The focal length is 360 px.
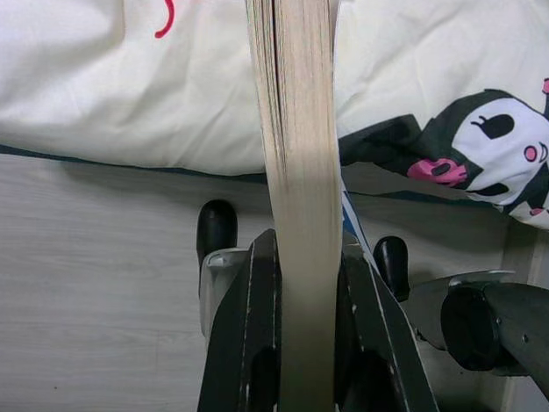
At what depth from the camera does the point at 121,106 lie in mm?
217

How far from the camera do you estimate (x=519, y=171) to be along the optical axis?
10.63 inches

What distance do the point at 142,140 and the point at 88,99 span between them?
0.04 m

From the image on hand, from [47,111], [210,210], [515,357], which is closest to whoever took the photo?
[47,111]

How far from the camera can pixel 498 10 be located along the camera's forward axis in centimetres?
24.3

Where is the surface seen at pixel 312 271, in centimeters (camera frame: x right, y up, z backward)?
(0.8, -1.4, -7.6)

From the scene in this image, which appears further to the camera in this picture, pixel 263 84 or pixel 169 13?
pixel 169 13

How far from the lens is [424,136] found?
0.798ft

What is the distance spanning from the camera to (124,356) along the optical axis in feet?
2.30

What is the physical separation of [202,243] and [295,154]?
623 millimetres

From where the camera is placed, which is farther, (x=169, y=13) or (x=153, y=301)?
(x=153, y=301)

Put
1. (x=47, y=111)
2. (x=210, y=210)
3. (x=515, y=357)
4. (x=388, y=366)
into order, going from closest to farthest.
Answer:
(x=388, y=366), (x=47, y=111), (x=515, y=357), (x=210, y=210)

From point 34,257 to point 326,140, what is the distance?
74.8cm

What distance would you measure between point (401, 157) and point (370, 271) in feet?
0.65

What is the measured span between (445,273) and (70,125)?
79.9 cm

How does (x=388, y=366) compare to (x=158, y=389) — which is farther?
(x=158, y=389)

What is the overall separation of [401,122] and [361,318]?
19.8 cm

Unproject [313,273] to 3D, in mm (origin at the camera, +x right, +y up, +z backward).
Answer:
(8, -14, -76)

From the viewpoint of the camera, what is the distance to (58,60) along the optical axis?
19.9cm

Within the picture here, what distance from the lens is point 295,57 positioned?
0.07 m

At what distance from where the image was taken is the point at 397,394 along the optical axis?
6.0cm

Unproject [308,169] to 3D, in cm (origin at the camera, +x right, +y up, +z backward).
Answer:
(0.7, 0.8, -7.4)

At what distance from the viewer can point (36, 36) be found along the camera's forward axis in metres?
0.19
